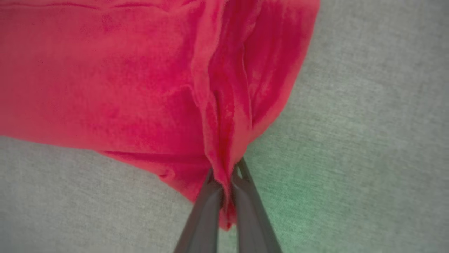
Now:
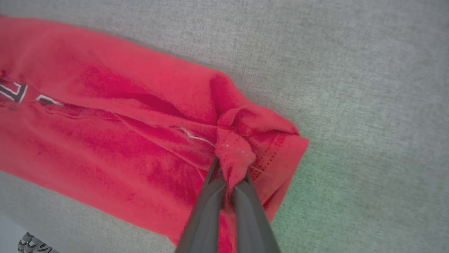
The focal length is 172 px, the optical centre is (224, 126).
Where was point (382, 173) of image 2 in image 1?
[340, 219]
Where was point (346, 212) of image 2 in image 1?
out of view
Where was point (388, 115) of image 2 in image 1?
[350, 161]
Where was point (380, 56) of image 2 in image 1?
[345, 96]
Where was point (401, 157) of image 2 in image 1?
[361, 203]
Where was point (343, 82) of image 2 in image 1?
[305, 124]
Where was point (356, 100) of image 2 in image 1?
[318, 144]
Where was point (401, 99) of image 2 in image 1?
[364, 143]
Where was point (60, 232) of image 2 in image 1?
out of view
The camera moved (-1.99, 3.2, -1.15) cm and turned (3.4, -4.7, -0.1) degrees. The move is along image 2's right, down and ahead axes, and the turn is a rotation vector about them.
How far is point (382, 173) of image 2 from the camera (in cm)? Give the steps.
Same point in image 1: (340, 219)
Lens distortion: too large to triangulate
Depth by eye ≈ 10.2 cm
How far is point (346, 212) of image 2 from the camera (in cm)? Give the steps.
Same point in image 1: out of view, so can't triangulate
Depth by eye ≈ 10.6 cm
